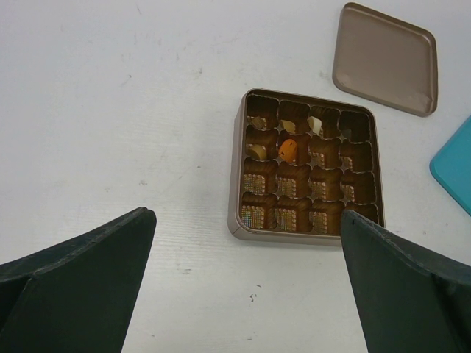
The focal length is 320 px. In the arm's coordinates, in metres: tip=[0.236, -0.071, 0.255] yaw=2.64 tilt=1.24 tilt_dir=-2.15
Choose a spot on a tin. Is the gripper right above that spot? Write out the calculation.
Tin: pixel (238, 177)
Where the gripper would land: (203, 263)
Error right in the image ≈ 0.030 m
Error up in the image ≈ 0.095 m
Image right, in the arm's axes = (cos(yaw), sin(yaw)) = (cos(2.64), sin(2.64)) = (-0.877, 0.481)
Image up, in the arm's axes = (-sin(yaw), cos(yaw)) = (-0.481, -0.877)
Move = error right × image right + error up × image up = 0.030 × (-0.877, 0.481) + 0.095 × (-0.481, -0.877) = (-0.072, -0.069) m
New position = tip + move = (0.236, -0.071) + (-0.072, -0.069) = (0.164, -0.140) m
Distance to move = √((-0.072)² + (-0.069)²) = 0.100 m
Lined up (within 0.02 m)? 0.100 ≥ 0.02, so no
